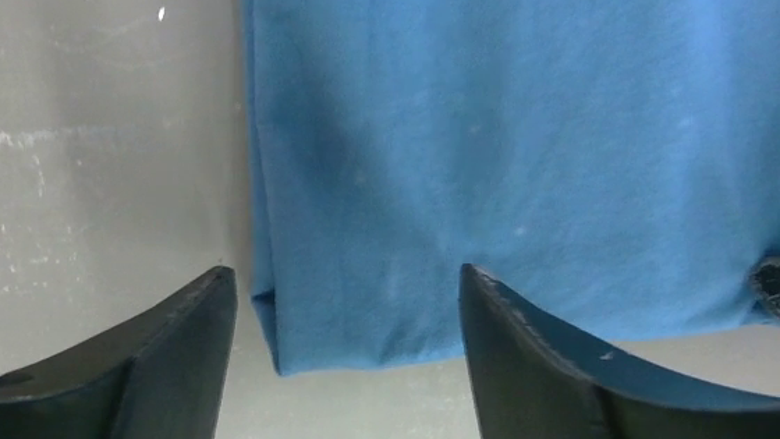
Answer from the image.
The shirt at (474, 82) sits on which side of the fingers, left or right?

Right

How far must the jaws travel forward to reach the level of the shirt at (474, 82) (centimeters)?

3.9 centimeters

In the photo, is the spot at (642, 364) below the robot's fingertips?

Yes

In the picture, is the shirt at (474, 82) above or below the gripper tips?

Above

